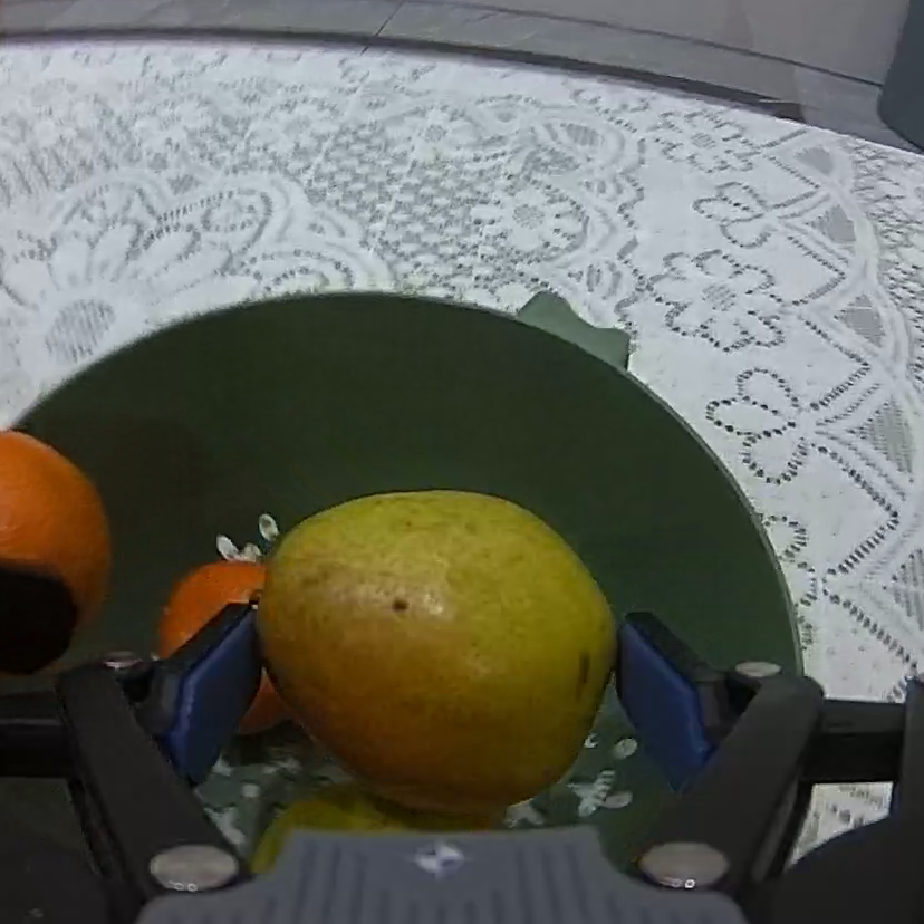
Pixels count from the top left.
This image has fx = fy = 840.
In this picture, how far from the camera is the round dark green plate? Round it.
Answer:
24 centimeters.
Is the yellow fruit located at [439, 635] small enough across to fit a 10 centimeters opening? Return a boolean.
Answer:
True
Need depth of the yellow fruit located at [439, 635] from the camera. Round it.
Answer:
12 centimeters.
